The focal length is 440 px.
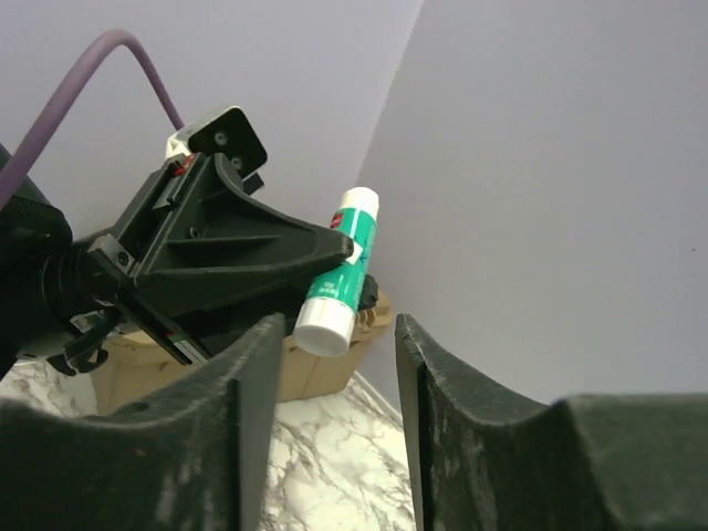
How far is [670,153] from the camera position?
1.762 feet

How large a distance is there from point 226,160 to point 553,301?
1.832 feet

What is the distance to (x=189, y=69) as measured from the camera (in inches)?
23.52

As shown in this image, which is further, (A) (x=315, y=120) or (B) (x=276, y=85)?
(A) (x=315, y=120)

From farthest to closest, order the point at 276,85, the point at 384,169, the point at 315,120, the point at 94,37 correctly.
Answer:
the point at 384,169 → the point at 315,120 → the point at 276,85 → the point at 94,37

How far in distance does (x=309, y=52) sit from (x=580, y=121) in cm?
42.6

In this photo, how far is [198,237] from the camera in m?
0.194

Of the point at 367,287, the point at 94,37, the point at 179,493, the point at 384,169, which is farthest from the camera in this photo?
the point at 384,169

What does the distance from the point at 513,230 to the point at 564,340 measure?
7.16 inches

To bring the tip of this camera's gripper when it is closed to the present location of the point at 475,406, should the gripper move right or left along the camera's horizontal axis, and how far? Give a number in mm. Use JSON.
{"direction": "right", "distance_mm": 25}

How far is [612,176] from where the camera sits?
58.4 cm

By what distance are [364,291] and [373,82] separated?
73.1cm

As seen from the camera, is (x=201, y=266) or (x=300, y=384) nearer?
(x=201, y=266)

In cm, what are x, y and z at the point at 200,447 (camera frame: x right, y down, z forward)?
(-2.7, 3.1, 7.4)

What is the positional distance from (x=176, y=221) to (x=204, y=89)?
1.696 feet

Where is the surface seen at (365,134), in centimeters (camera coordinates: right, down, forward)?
(1.6, -26.8, 86.4)

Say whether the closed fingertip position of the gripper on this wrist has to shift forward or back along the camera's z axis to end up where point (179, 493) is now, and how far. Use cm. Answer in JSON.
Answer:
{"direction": "back", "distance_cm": 8.3}

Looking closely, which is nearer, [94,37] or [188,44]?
[94,37]

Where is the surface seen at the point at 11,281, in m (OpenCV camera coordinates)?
(-0.174, 0.006, 0.215)

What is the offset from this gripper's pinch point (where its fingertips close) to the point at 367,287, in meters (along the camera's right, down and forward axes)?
(0.010, -0.012, 0.023)

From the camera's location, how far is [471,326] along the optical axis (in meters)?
0.739

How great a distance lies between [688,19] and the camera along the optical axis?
1.699 feet

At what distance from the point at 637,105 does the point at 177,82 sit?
24.32 inches

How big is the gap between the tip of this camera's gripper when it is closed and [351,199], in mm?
60

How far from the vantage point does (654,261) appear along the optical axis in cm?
55.4

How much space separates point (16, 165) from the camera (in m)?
0.175

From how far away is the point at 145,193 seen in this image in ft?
0.672
